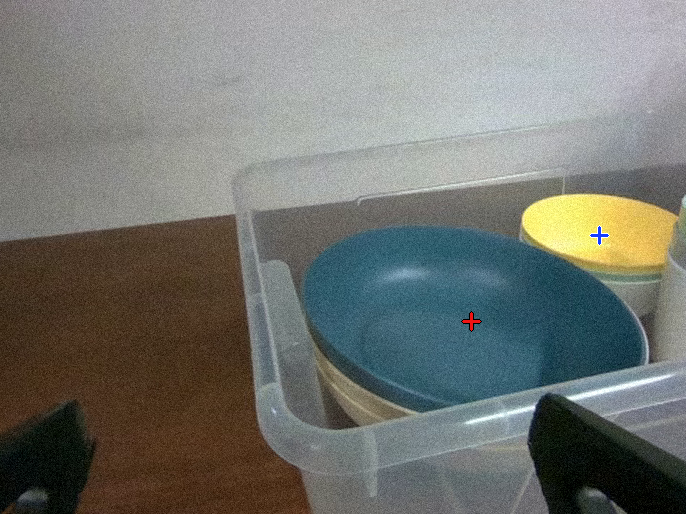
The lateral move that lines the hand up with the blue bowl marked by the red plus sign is 11.5 cm to the right.
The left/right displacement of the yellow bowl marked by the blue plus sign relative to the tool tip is 25.2 cm to the right.
